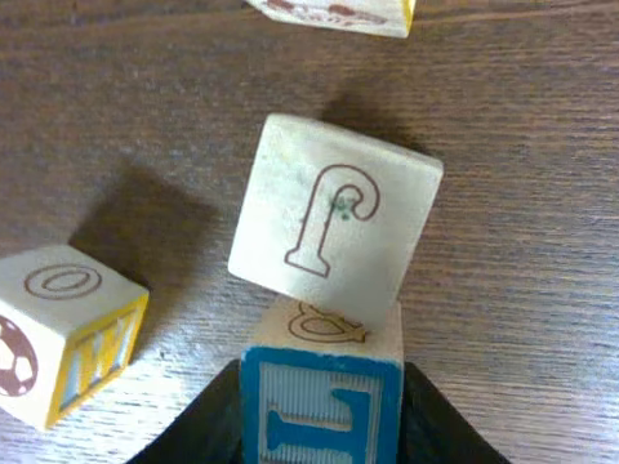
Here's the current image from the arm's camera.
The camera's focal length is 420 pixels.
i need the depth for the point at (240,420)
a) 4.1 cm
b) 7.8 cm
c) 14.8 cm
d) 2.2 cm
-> b)
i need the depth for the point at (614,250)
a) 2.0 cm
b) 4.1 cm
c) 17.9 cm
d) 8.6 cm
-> d)
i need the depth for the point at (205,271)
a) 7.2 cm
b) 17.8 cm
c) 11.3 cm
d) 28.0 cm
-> c)
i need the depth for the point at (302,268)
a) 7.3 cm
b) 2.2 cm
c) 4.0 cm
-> a)
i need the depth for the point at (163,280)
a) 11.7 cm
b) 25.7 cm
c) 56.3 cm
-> a)
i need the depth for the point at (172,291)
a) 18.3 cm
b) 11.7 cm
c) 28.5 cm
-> b)
